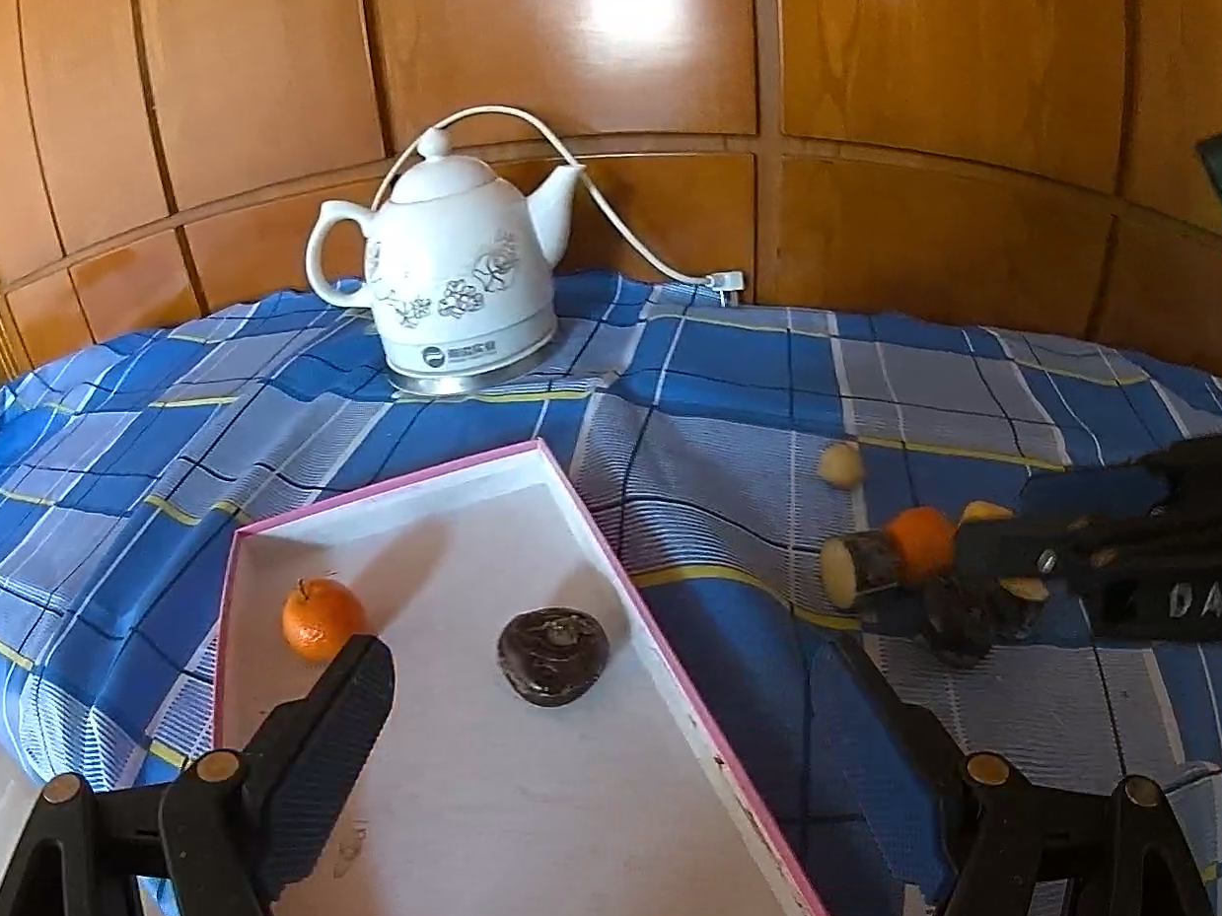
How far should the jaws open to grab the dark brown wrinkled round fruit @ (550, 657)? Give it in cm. Around 4.4 centimetres.
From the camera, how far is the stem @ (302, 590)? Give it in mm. Around 248 millimetres.
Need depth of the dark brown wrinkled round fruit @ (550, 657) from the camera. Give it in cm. Around 23.0 centimetres.
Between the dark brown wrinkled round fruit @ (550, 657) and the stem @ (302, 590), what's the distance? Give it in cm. Around 11.9 centimetres.
